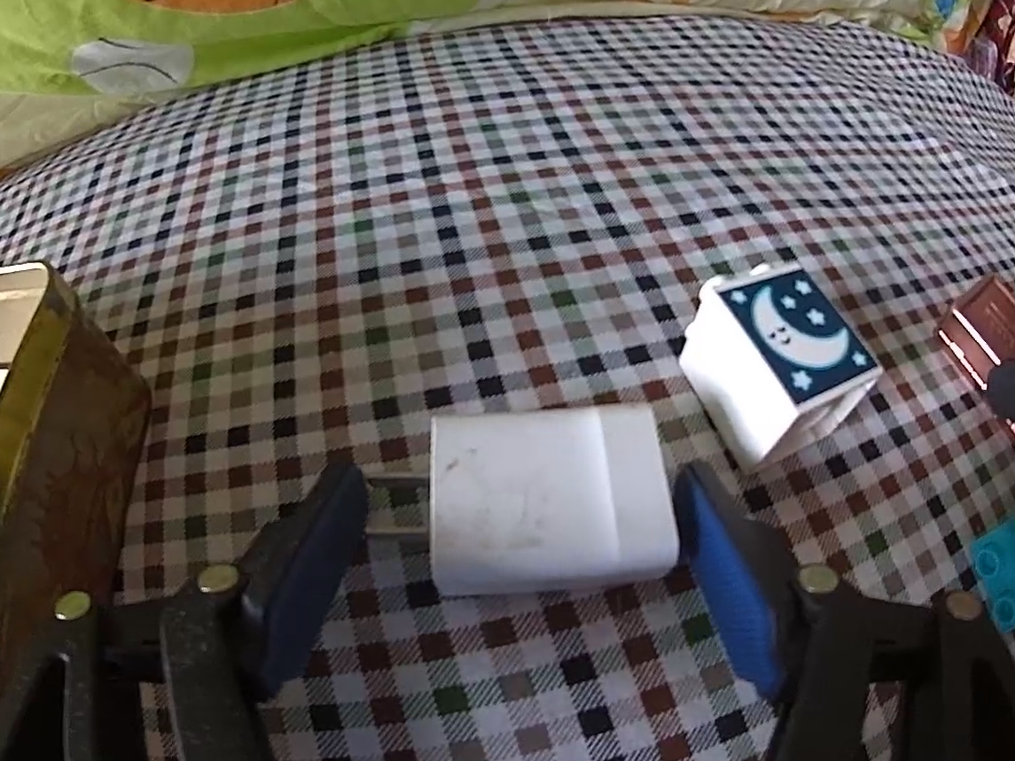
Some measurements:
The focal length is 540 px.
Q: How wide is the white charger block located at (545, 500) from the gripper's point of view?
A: 0.046 metres.
